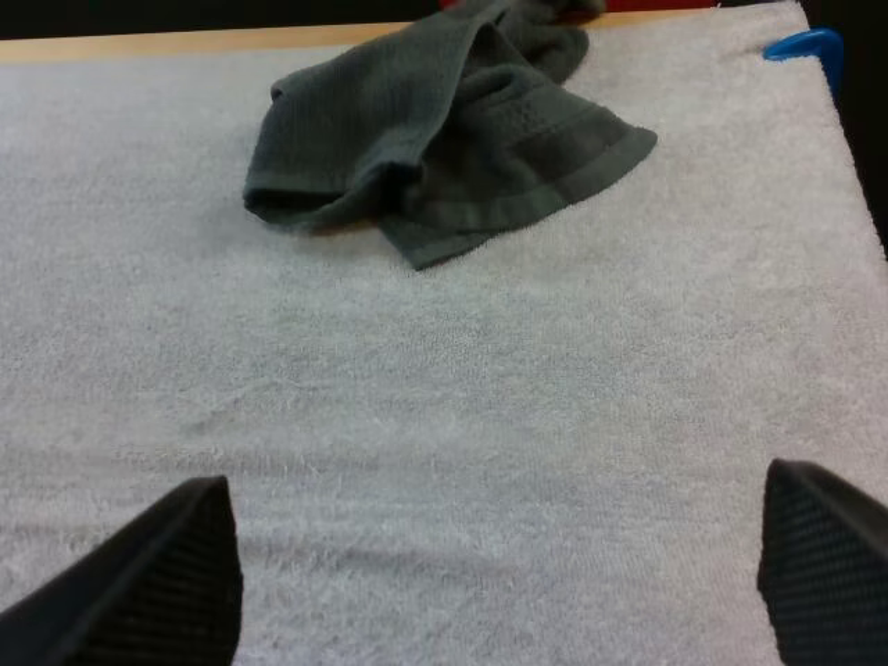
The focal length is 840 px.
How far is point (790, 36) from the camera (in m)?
0.616
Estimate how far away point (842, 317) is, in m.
0.435
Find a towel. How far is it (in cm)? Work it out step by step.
Location: (441, 131)
Edge pixels: (257, 213), (559, 87)
Apparent size = √((559 - 257)² + (213 - 87)²) = 327 px
True size ≈ 21.0 cm
Distance = focal length × true size / apparent size = 840 × 21.0 / 327 = 53.9 cm
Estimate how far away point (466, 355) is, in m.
0.442
